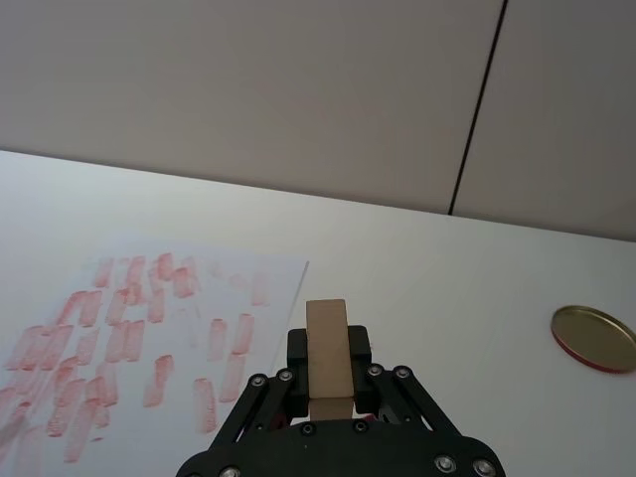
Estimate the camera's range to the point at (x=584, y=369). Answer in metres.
Its depth is about 0.306 metres.
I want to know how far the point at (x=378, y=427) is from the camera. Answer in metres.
About 0.111 metres from the camera.
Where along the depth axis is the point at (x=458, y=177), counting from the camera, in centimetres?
That's 44.5 centimetres.
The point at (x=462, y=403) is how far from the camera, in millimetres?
The camera is 282 millimetres from the point at (x=462, y=403).
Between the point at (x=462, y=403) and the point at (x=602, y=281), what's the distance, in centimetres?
~21.8 centimetres
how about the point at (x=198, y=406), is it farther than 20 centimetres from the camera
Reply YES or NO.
YES
